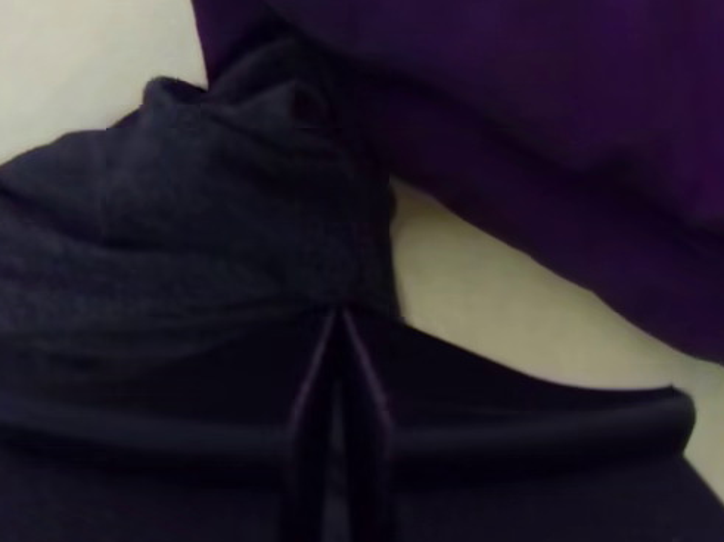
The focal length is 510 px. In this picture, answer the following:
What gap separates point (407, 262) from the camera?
0.565 feet

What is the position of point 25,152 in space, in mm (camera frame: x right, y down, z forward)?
(-135, -42, 167)

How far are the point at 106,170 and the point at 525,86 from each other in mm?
136

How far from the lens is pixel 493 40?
10.9 cm

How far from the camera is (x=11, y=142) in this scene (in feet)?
0.60

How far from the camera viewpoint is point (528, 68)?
0.369 feet

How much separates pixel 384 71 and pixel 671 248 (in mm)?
101

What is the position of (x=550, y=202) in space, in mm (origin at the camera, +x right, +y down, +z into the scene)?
(55, -18, 139)

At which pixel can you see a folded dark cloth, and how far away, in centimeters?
(592, 67), 11.2 centimeters

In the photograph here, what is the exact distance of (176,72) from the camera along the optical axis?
0.18 m

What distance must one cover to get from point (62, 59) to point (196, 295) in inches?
5.03

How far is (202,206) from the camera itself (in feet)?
0.48

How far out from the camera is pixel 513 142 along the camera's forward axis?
12.9 cm

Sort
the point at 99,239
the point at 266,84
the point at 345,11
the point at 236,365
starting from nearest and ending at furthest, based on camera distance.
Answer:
the point at 236,365 → the point at 345,11 → the point at 266,84 → the point at 99,239

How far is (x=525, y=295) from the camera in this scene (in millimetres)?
170

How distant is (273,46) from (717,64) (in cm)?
12.6

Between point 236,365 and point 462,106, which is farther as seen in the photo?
point 462,106

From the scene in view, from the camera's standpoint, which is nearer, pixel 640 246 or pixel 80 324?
pixel 640 246
